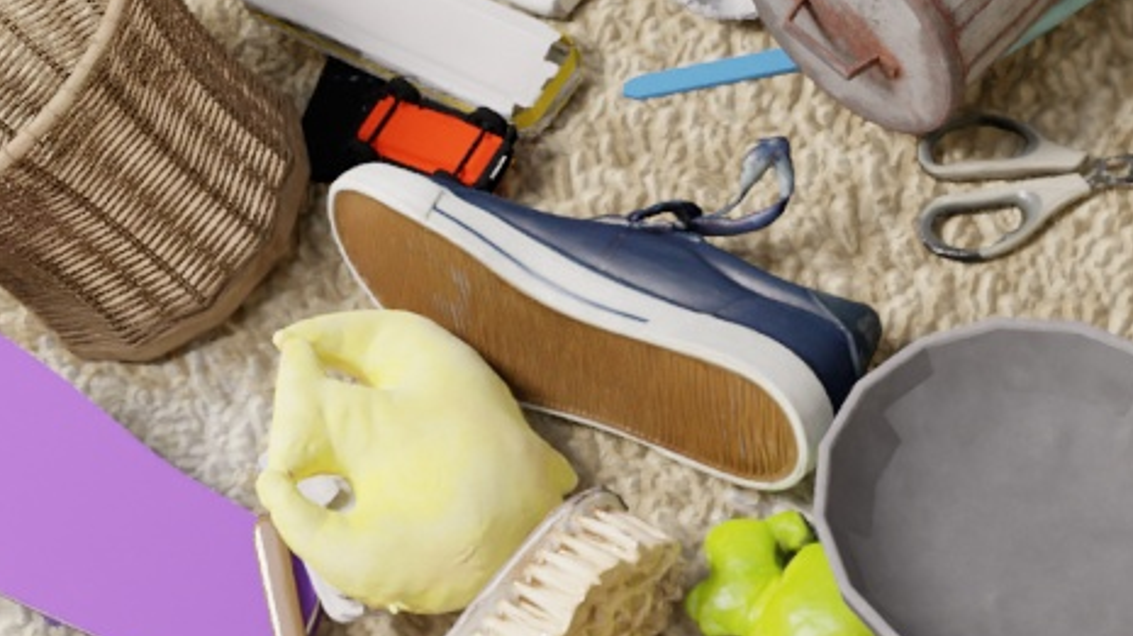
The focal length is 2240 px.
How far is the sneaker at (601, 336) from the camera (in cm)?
107.3
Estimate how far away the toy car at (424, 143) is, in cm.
117.4
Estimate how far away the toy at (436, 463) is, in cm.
101.7
